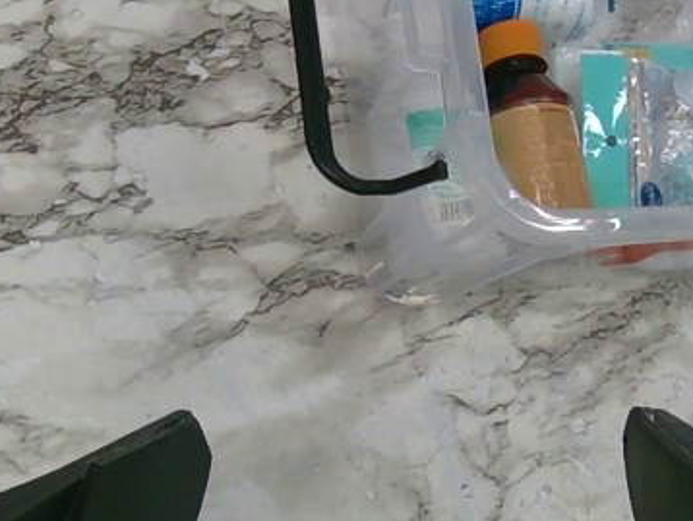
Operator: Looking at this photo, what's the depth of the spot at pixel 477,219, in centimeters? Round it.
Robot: 27 cm
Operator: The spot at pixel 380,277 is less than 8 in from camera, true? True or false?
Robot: false
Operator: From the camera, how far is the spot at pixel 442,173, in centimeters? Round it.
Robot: 22 cm
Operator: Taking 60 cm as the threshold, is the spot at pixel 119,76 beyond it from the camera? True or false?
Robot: false
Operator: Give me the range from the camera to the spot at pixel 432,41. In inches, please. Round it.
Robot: 8 in
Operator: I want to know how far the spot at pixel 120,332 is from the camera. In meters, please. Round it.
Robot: 0.28 m
